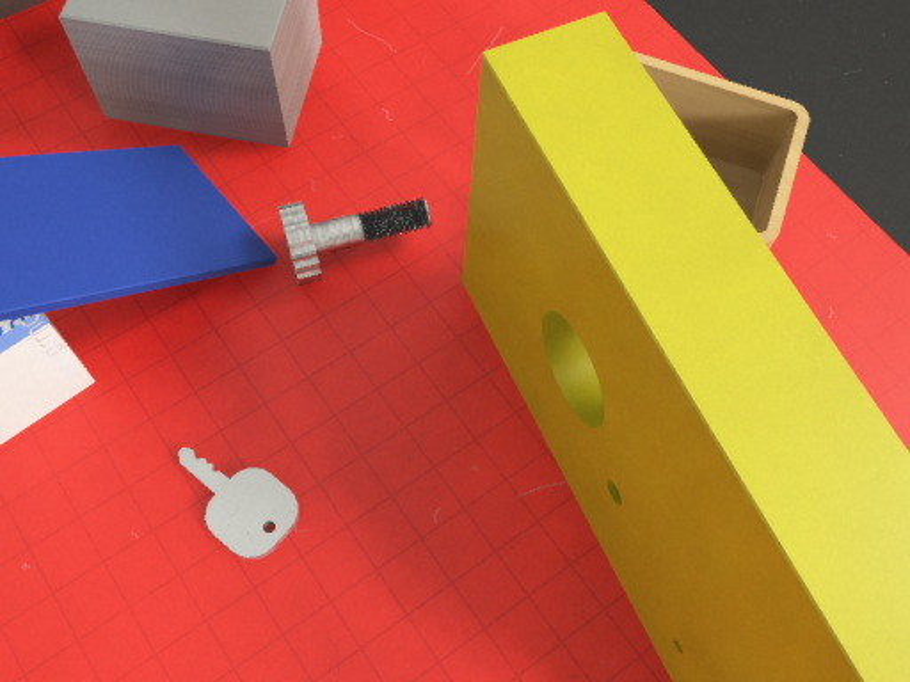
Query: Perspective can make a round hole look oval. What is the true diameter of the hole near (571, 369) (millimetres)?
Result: 36
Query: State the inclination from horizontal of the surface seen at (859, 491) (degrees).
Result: 0
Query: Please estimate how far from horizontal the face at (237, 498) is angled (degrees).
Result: 0
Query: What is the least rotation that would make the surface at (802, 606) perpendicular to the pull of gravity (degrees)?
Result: 90
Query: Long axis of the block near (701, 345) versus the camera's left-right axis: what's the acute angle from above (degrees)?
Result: 65
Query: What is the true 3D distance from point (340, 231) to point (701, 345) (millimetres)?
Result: 160
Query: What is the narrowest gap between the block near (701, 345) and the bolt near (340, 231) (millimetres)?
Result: 18
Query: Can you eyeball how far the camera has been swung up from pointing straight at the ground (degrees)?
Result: 25
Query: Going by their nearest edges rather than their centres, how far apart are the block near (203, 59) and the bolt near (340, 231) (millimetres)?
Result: 37
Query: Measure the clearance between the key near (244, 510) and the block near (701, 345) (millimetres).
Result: 84
